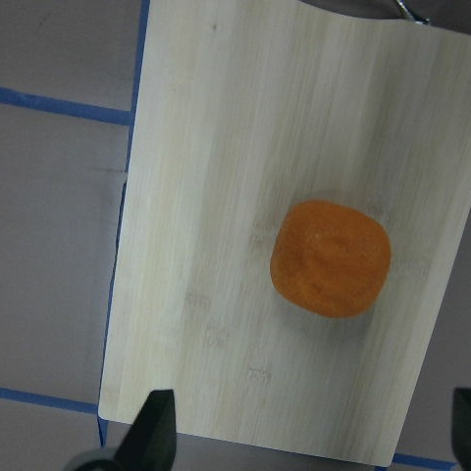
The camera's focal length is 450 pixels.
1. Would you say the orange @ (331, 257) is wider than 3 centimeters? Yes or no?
yes
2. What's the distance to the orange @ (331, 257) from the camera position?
about 10.3 inches
